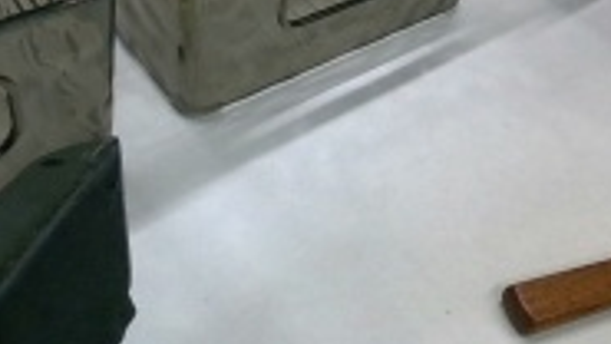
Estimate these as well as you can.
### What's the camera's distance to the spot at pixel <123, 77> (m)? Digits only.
0.267

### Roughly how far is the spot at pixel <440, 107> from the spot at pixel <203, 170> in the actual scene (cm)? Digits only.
10.1

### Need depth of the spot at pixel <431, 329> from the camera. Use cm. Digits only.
22.5

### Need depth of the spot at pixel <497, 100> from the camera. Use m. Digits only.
0.295

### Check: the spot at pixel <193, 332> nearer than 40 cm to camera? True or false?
True

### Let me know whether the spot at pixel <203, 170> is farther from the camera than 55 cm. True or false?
False

